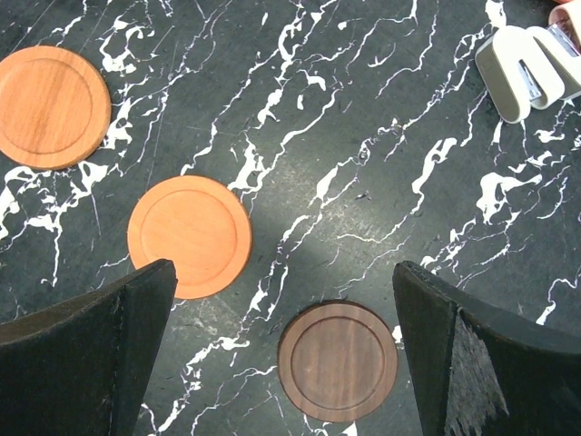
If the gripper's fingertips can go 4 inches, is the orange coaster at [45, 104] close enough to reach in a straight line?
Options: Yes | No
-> No
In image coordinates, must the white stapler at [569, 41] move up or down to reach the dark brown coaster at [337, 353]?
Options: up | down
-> down
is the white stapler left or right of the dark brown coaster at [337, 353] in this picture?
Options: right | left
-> right
